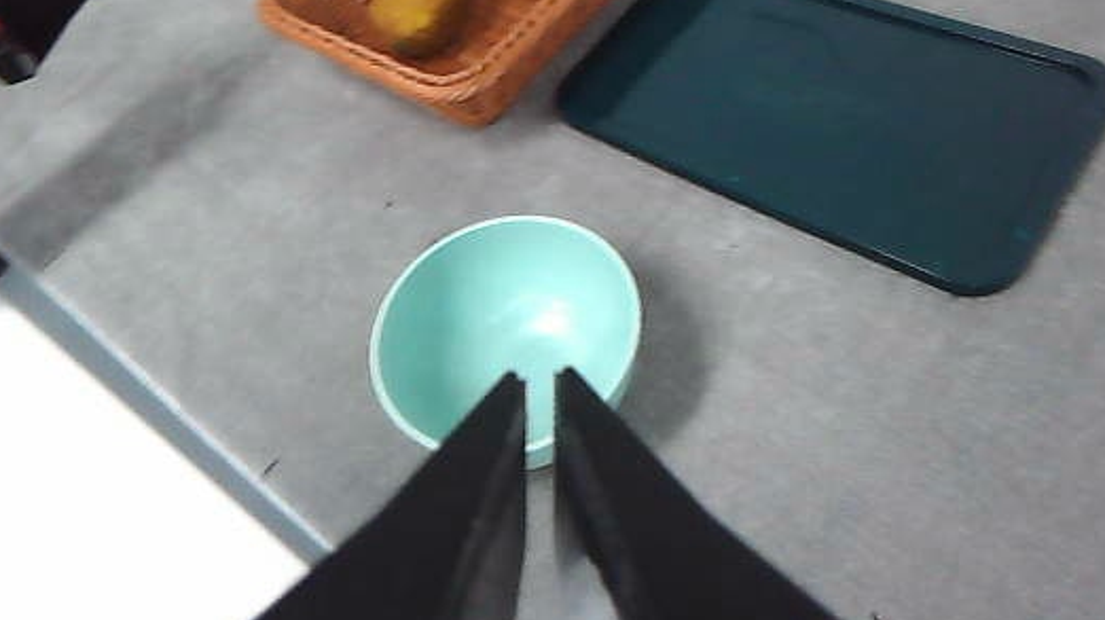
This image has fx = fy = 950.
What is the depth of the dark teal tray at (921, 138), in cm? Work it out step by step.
Actual size ~ 26.6 cm
Edges: (629, 8), (1064, 193)
Size in pixels = sqrt((1064 - 629)**2 + (193 - 8)**2) = 473 px
Depth = focal length * actual size / size in pixels = 950 * 26.6 / 473 = 53.4 cm
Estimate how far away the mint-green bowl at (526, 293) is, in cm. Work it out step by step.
Actual size ~ 11.4 cm
Edges: (380, 311), (632, 360)
Size in pixels = sqrt((632 - 380)**2 + (360 - 311)**2) = 257 px
Depth = focal length * actual size / size in pixels = 950 * 11.4 / 257 = 42.1 cm
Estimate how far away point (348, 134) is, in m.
0.59
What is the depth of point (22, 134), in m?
0.66
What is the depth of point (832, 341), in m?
0.44
